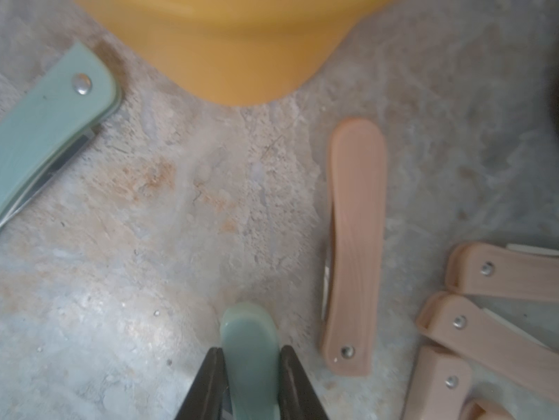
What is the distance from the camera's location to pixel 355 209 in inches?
3.85

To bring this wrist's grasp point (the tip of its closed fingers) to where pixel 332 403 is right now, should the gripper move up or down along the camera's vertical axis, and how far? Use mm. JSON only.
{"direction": "down", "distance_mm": 31}

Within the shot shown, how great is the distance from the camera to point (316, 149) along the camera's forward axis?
106 mm

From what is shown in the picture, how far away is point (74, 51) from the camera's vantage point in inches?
3.16

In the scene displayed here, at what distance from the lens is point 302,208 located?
106 mm

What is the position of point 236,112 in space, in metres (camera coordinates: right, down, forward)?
(-0.019, -0.038, 0.099)

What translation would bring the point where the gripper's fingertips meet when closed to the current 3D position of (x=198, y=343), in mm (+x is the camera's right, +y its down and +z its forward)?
(-25, 2, 9)

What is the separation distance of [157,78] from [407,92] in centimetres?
10.7

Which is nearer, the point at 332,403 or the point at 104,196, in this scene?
the point at 104,196

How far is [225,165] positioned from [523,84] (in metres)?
0.14

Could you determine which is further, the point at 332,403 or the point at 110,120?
the point at 332,403

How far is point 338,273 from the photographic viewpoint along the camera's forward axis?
99 mm

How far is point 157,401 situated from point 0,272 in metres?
0.09

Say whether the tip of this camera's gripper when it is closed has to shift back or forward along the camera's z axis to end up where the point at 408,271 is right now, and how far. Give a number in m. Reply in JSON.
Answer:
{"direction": "forward", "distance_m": 0.024}

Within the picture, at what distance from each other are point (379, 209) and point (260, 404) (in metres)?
0.08

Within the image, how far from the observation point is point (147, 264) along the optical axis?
96mm

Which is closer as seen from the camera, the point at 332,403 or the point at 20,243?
the point at 20,243

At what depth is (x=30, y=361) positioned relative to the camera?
89 mm

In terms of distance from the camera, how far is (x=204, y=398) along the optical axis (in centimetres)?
6.2

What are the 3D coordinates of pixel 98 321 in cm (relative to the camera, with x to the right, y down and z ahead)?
(-8.1, 4.6, 9.3)

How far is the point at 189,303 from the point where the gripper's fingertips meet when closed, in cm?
3.4

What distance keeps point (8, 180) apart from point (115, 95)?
0.171 ft

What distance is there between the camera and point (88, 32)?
88mm

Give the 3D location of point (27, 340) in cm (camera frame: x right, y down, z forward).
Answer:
(-11.2, 5.4, 8.8)

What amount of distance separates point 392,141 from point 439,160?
2.3 centimetres
